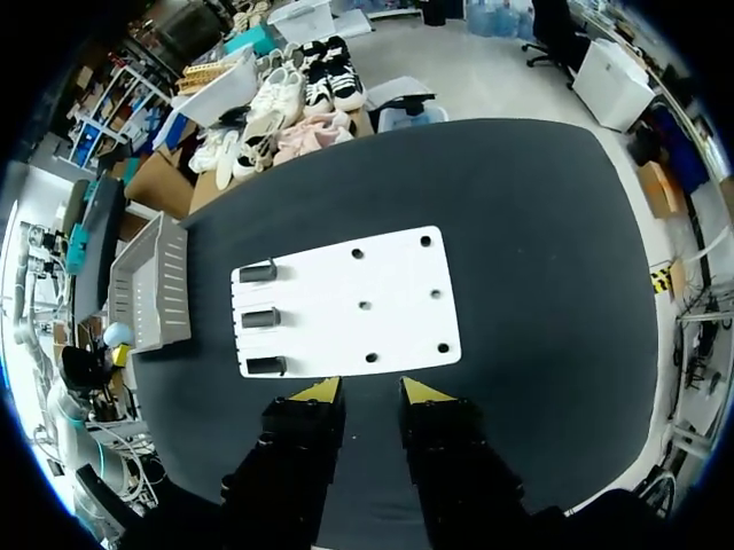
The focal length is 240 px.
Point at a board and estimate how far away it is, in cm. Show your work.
Location: (379, 292)
Edges: (334, 245), (352, 375)
Size in the image = sqrt((352 - 334)**2 + (375 - 245)**2) = 131 px
Physical size ~ 15.9 cm
Distance = focal length * physical size / size in the image = 240 * 15.9 / 131 = 29.1 cm
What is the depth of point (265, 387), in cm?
29.9
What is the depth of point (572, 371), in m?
0.22
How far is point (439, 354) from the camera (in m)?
0.25
